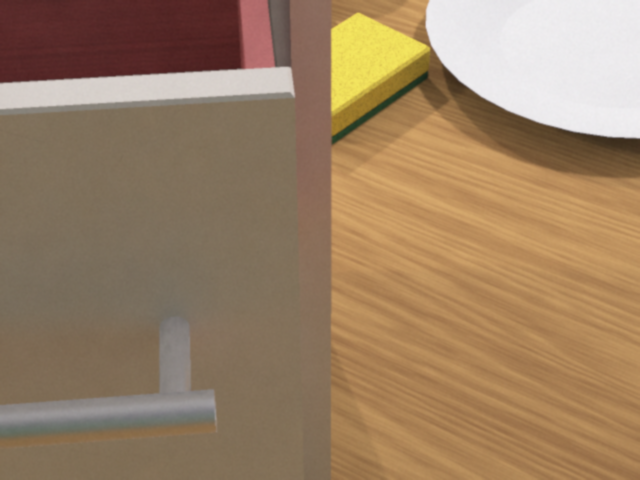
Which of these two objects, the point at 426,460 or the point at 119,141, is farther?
the point at 426,460

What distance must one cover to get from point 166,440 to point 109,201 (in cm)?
9.4

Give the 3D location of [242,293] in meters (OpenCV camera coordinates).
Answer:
(-0.020, 0.014, 0.327)

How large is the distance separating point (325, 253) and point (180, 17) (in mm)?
110

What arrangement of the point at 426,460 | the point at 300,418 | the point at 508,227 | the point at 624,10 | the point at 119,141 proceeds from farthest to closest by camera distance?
1. the point at 624,10
2. the point at 508,227
3. the point at 426,460
4. the point at 300,418
5. the point at 119,141

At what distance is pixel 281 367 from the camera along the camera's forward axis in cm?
34.8

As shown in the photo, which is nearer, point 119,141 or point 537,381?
point 119,141

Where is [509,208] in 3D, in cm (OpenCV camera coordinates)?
(11.6, -1.9, 75.6)

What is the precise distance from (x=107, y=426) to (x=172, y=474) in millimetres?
77

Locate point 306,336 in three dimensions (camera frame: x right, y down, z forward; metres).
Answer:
(-0.006, 0.041, 0.525)

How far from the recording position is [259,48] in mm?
349

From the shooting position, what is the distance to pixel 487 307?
695mm

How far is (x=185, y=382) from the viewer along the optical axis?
1.035 ft

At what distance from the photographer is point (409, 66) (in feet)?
2.716

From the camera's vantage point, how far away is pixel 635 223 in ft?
2.446

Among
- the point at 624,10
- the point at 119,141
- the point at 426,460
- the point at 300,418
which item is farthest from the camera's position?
the point at 624,10

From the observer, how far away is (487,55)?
0.861 m

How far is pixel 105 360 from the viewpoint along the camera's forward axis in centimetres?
34.0

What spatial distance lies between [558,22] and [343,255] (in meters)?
0.288

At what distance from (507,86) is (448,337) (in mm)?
224

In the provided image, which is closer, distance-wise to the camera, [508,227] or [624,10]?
[508,227]

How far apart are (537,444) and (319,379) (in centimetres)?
14.2

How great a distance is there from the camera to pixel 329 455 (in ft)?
1.911
